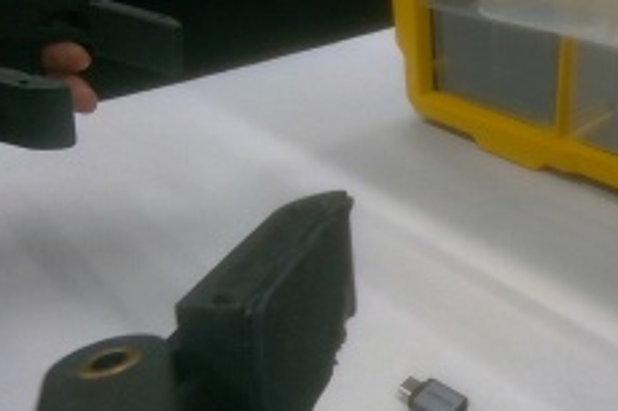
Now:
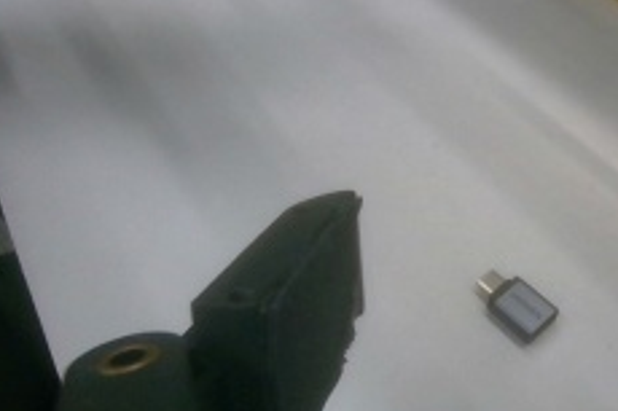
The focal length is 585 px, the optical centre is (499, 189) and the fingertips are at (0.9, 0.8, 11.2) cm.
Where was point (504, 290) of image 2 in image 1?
[421, 390]
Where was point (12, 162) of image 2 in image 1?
out of view
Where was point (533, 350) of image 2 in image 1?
out of view
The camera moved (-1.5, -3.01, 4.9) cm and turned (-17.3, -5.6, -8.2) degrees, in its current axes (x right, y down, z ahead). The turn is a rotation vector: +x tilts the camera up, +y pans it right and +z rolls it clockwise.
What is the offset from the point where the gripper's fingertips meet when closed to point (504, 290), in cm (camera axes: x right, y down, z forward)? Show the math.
Same point in image 1: (421, 390)
Lens distortion: small
Corrected for the turn = (421, 390) rotated by (17.3, 5.6, 8.2) degrees = (467, 197)
Parallax in y = 197 - 290 = -93 px
Pixels from centre = 197 - 189 = 8 px
Depth = (focal length · move down - pixels from centre · move ahead) / parallax = (585 · (-3.01) - 8 · 4.9) / (-93) = (-1760.85 - 39.2) / (-93) = -1800.05 / (-93) = 19.4 cm
Right of the camera = (x - centre x) · depth / focal length = (504 - 499) · 19.4 / 585 = 0.2 cm
Down from the camera = (y - centre y) · depth / focal length = (290 - 189) · 19.4 / 585 = 3.3 cm
From the fingertips = (right, down, depth) - fingertips = (0.2, 3.3, 19.4) - (0.9, 0.8, 11.2) = (-0.7, 2.5, 8.2) cm
Between the fingers? no
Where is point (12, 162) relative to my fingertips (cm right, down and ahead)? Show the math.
Same point in image 1: out of view, so can't triangulate
Estimated depth ≈ 22.0 cm
Right of the camera ≈ -18.6 cm
Down from the camera ≈ -1.0 cm
From the fingertips = (right, down, depth) - fingertips = (-18.6, -1.0, 22.0) - (0.9, 0.8, 11.2) = (-19.5, -1.8, 10.8) cm
Between the fingers? no
